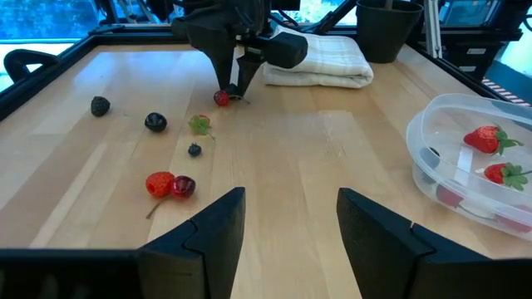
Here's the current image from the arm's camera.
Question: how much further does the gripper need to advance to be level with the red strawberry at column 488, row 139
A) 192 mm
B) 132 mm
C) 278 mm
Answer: A) 192 mm

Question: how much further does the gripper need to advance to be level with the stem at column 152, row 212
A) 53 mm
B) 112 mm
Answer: B) 112 mm

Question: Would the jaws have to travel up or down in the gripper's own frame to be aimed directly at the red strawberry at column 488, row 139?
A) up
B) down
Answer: B) down

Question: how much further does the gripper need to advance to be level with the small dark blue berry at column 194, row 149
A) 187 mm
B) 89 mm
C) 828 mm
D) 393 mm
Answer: A) 187 mm

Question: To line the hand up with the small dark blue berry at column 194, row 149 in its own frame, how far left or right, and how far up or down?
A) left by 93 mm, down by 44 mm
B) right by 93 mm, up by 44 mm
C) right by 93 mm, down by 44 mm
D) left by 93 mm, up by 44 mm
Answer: A) left by 93 mm, down by 44 mm

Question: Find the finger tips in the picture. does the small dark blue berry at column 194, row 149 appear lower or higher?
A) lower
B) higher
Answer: B) higher

